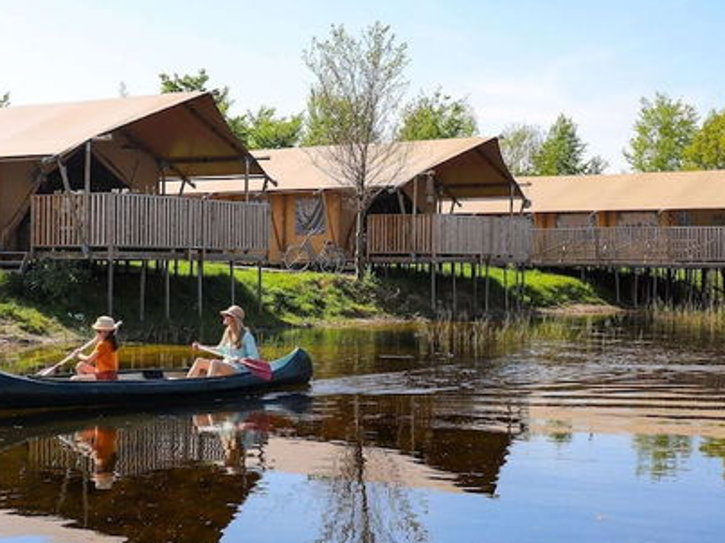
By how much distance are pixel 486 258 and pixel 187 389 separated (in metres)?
24.8

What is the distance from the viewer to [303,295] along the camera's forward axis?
1388 inches

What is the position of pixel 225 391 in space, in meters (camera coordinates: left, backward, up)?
(1.87, -17.35, -1.63)

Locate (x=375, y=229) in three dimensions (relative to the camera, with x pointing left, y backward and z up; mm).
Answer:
(-379, -39616, 1306)

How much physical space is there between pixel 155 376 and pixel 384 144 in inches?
927

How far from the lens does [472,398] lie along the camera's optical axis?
18494mm

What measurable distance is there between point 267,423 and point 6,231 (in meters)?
15.0

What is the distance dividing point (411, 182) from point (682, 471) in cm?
2812

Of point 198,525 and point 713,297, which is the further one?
point 713,297

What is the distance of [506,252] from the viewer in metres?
41.7

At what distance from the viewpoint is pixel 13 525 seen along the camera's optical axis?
394 inches

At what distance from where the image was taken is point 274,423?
52.0 ft

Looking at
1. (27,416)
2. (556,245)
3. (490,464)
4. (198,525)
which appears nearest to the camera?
(198,525)

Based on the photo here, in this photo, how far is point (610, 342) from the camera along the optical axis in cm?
2927

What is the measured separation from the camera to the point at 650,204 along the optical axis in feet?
164

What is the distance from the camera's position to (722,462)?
13.3m

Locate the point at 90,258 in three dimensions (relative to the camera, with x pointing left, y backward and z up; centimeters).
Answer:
(599, -2784, 30)

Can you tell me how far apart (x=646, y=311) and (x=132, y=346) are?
74.0 feet

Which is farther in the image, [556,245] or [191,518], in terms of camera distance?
[556,245]

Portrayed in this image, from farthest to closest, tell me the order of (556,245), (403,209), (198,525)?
(556,245) → (403,209) → (198,525)

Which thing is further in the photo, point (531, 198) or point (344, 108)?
point (531, 198)

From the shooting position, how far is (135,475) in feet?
39.8

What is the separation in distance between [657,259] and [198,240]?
2200 cm
